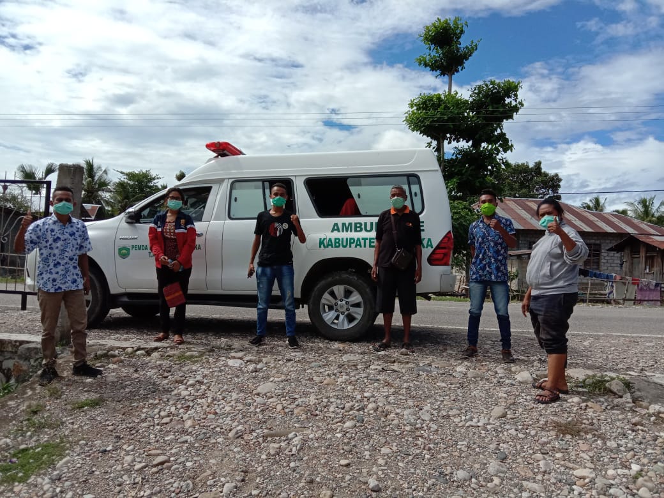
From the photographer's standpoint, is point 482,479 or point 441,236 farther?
point 441,236

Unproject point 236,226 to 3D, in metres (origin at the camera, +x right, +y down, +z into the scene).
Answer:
(-1.15, -0.27, 6.08)

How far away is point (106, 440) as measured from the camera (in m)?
3.51

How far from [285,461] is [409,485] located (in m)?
0.78

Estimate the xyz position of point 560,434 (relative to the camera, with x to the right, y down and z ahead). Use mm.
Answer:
(1573, 1275, 3461)

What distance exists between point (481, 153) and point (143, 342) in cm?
1278

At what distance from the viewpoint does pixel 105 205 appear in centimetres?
3569

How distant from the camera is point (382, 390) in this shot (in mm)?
4188

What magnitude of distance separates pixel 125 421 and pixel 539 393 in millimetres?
3230

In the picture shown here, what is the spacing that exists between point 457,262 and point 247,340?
10.7 m

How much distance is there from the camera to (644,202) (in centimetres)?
3881

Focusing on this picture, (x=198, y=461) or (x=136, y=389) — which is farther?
(x=136, y=389)

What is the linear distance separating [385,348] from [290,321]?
110 centimetres

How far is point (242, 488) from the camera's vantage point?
2.92 meters

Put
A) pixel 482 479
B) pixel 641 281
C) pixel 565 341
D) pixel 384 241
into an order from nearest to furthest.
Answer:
pixel 482 479, pixel 565 341, pixel 384 241, pixel 641 281

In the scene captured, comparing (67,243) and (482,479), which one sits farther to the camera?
(67,243)

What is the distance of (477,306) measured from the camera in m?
5.23

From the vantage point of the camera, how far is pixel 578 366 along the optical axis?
518 centimetres

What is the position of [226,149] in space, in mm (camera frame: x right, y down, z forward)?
(-1322, -1242, 6301)

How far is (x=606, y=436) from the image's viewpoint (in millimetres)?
3447

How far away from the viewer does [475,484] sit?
2.92 m

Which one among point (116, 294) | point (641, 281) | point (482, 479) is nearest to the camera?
point (482, 479)

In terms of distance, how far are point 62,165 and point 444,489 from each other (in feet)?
16.3
